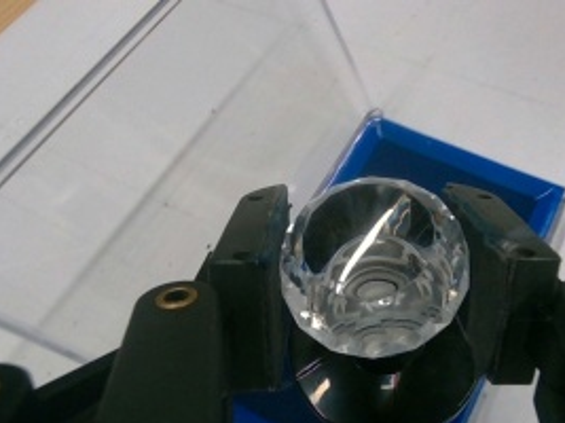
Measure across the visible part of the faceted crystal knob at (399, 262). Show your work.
True size ~ 3.6 cm
Opposite edges: (282, 286), (467, 249)
Size in the image = sqrt((467 - 282)**2 + (286 - 249)**2) = 189 px
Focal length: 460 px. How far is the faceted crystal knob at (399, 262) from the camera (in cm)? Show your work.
Distance = focal length * true size / size in the image = 460 * 3.6 / 189 = 8.8 cm
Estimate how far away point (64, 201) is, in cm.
20.5
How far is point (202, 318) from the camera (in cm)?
7.2
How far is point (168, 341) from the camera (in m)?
0.07
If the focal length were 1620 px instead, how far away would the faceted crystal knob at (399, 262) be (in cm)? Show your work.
Distance = focal length * true size / size in the image = 1620 * 3.6 / 189 = 30.9 cm
